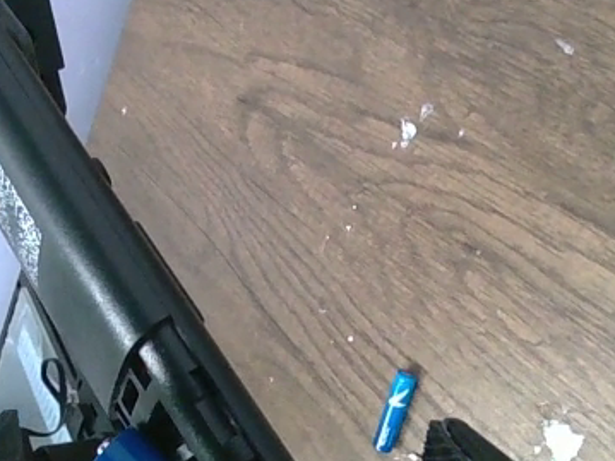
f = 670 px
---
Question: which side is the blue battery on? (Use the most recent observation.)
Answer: right

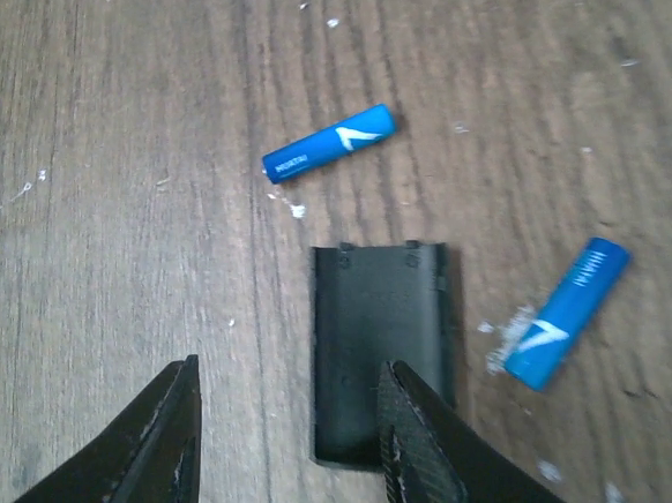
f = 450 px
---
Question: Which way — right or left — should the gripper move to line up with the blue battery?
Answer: right

